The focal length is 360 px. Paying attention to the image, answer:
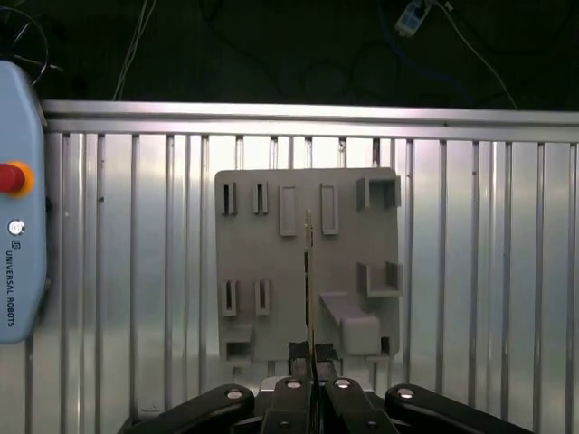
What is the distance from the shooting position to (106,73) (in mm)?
1221

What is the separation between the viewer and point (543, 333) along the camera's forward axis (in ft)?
1.381

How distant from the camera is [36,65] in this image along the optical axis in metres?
1.169

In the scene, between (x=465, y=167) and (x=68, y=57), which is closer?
(x=465, y=167)

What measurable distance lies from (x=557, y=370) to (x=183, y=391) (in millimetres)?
444

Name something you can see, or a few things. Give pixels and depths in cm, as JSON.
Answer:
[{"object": "grey fixture plate", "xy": [340, 262], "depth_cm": 40.8}]

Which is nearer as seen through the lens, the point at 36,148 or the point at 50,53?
the point at 36,148

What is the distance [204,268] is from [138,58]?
3.618ft

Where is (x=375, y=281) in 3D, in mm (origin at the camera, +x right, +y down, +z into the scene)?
(98, 68, 406)

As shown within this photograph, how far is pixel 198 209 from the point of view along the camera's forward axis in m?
0.414

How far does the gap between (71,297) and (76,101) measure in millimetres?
226

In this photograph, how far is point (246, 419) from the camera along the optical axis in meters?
0.105

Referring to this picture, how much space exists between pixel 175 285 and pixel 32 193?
0.580ft

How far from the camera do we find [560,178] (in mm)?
422

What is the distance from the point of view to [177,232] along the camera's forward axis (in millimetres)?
414

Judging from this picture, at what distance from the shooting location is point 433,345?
16.50 inches

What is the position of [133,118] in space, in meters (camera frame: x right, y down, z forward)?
(-0.181, -0.120, 0.414)

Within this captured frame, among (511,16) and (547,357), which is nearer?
(547,357)
